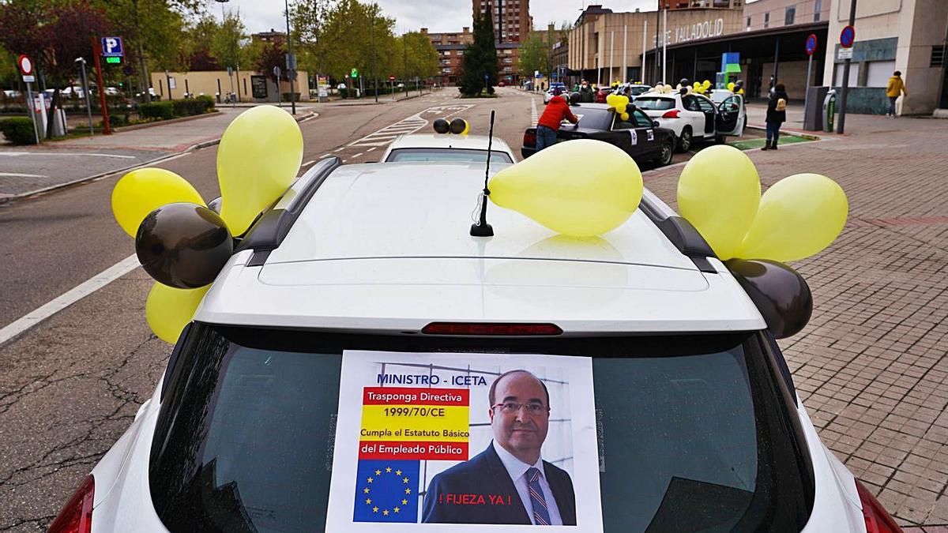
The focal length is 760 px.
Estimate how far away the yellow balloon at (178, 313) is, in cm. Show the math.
Edges: (205, 286), (172, 344)
Real span ≈ 28.7 cm
Span in pixels = √((205 - 172)² + (344 - 286)²) = 67 px
Distance = focal length × real span / span in pixels = 760 × 28.7 / 67 = 325.6 cm
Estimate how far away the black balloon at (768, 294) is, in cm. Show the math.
Edges: (736, 258), (789, 337)
Real span ≈ 31.7 cm
Span in pixels = √((789 - 736)² + (337 - 258)²) = 95 px
Distance = focal length × real span / span in pixels = 760 × 31.7 / 95 = 253.6 cm
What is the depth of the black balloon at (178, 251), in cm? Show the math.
Edges: (134, 245), (234, 245)
Real span ≈ 32.5 cm
Span in pixels = 234 - 134 = 100 px
Distance = focal length × real span / span in pixels = 760 × 32.5 / 100 = 247.0 cm
